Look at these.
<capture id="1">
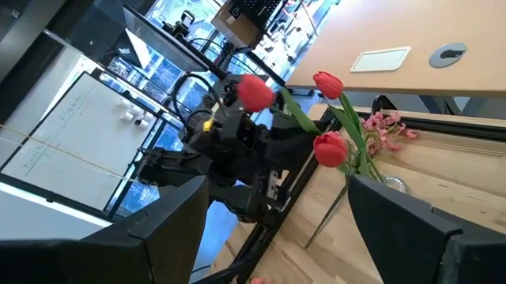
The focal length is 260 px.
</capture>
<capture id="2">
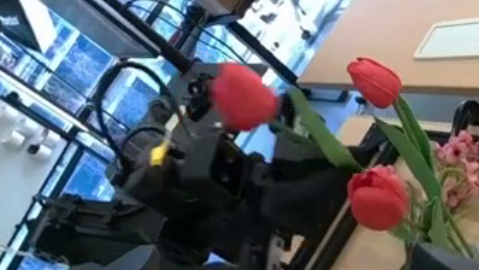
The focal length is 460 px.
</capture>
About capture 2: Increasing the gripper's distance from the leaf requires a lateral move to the left.
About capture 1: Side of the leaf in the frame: right.
